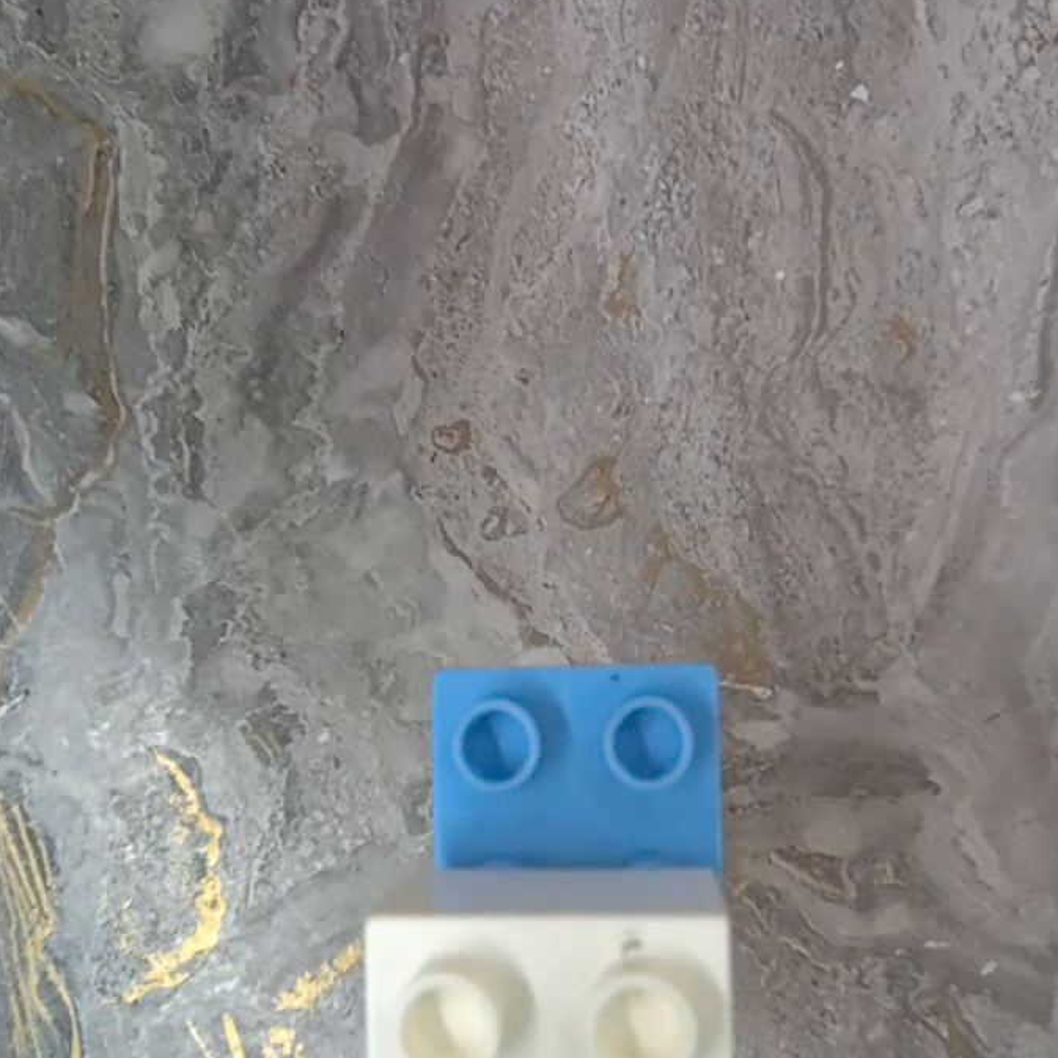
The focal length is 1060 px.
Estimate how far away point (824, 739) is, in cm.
22.8
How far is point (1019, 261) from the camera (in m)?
0.230
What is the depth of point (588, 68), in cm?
23.7
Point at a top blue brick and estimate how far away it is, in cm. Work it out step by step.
Location: (576, 758)
Endpoints: (434, 767), (720, 767)
Apparent size = 720 - 434 = 286 px
Actual size ≈ 2.9 cm
Distance = focal length × actual size / apparent size = 1060 × 2.9 / 286 = 10.7 cm
